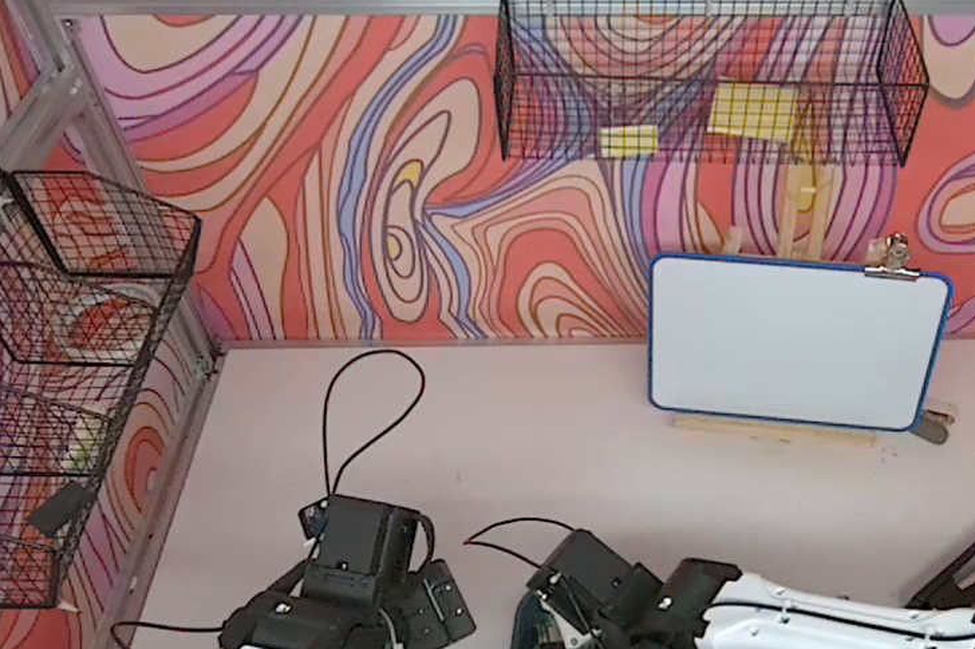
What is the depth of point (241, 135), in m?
1.043
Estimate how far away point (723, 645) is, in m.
0.618
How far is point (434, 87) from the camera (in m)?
1.007
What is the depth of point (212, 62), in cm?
98.2
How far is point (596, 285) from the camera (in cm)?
120.5
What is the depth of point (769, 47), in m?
0.986
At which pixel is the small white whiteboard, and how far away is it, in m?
(814, 341), 0.999 m
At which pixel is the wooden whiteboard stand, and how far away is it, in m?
(802, 214), 0.936 m
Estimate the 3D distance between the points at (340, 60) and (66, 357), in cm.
39.3
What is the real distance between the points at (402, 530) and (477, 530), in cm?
15.0
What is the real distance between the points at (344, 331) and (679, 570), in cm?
72.6
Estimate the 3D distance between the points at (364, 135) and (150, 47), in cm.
21.5
